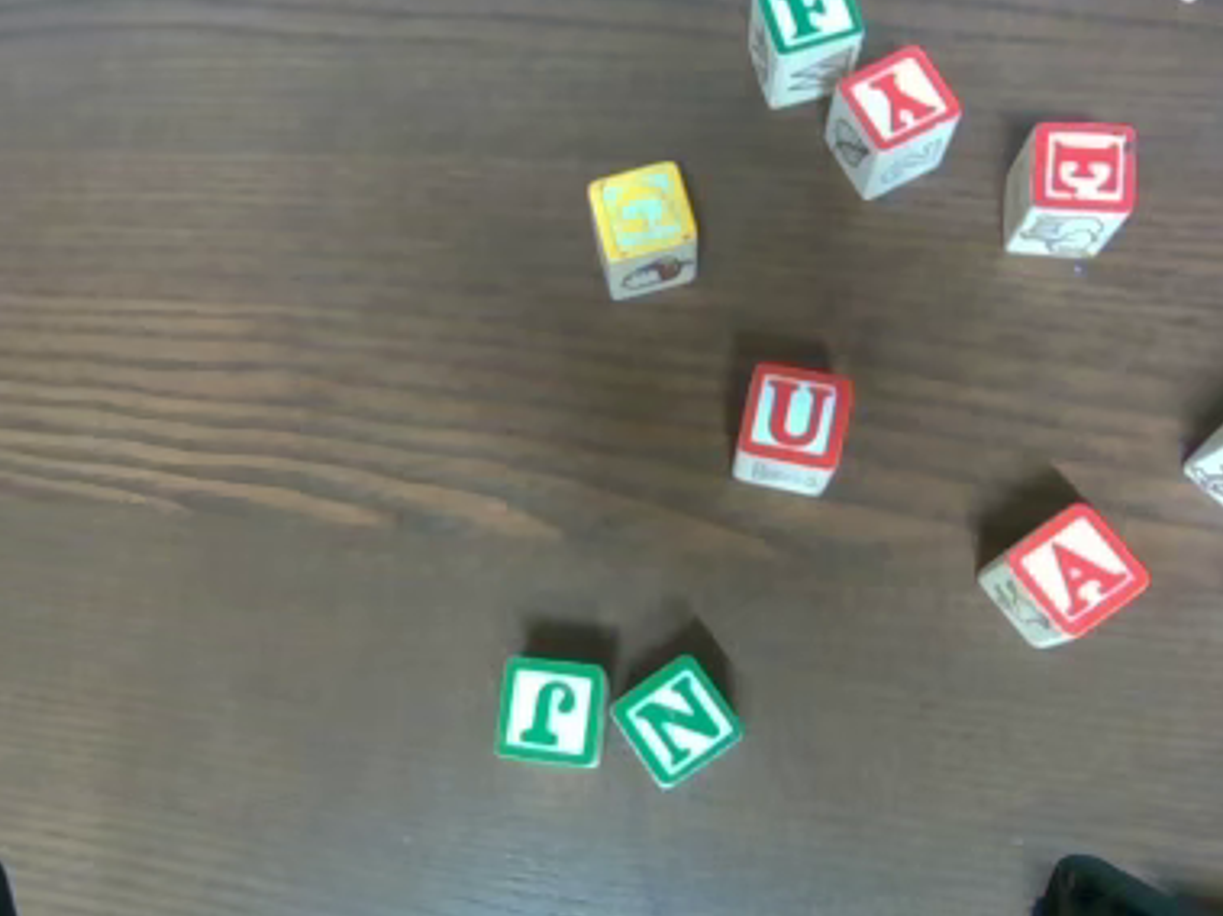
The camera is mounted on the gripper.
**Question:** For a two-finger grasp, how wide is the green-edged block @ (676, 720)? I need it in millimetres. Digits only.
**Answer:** 29

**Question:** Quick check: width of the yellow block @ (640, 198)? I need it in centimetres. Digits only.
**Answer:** 2.9

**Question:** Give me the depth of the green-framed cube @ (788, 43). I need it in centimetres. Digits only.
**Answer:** 34.9

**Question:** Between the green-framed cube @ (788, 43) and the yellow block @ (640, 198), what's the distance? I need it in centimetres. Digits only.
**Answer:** 7.4

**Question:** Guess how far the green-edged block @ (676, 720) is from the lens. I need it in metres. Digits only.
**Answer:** 0.309

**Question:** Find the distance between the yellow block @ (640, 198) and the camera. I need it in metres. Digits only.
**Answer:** 0.344

